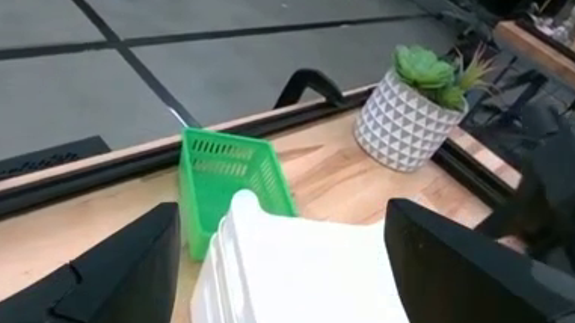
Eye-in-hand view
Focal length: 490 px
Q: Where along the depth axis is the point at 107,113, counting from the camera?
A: 1.781 meters from the camera.
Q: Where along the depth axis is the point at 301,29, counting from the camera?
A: 3.115 meters from the camera.
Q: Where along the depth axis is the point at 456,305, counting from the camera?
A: 0.082 meters from the camera.
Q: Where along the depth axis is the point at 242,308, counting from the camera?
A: 0.321 meters from the camera.
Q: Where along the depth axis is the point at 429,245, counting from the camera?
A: 0.089 meters from the camera.
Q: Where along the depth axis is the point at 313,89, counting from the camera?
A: 0.817 meters from the camera.
